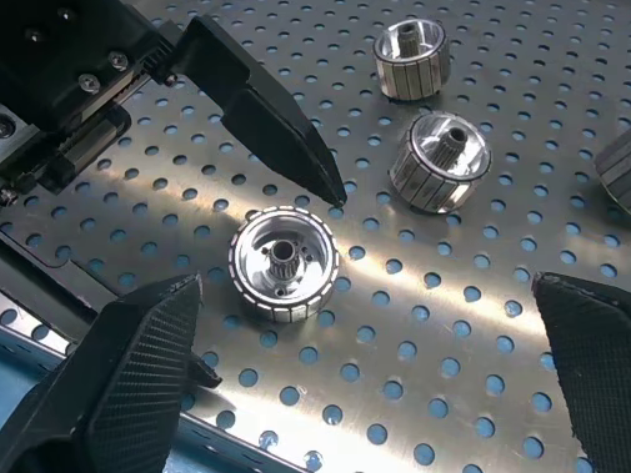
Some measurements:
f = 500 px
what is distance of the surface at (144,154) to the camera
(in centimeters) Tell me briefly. Roughly 23.6 cm from the viewpoint.
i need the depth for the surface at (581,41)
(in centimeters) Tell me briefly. Approximately 28.7 cm.
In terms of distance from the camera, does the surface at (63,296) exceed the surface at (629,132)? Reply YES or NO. NO
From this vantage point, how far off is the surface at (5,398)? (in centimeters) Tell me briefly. 16.6 cm, roughly.
